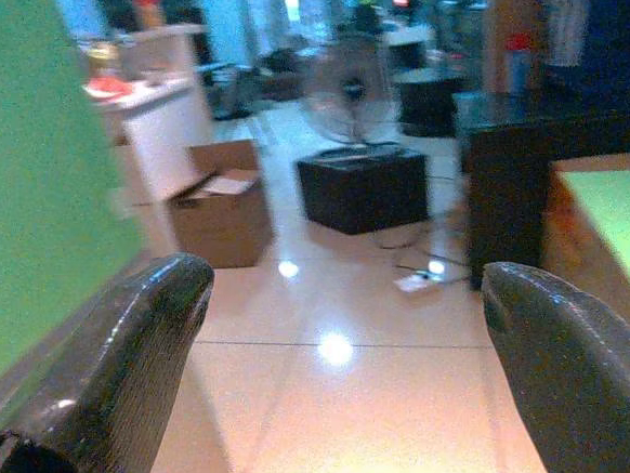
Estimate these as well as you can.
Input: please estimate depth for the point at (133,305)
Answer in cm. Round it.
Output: It's about 7 centimeters away.
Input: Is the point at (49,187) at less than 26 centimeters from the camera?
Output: No.
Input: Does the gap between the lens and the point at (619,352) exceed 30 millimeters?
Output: Yes.
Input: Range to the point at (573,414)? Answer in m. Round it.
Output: It's 0.07 meters away.
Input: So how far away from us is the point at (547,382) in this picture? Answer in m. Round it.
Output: Close to 0.08 meters.
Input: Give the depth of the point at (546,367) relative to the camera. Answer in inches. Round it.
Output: Approximately 3 inches.
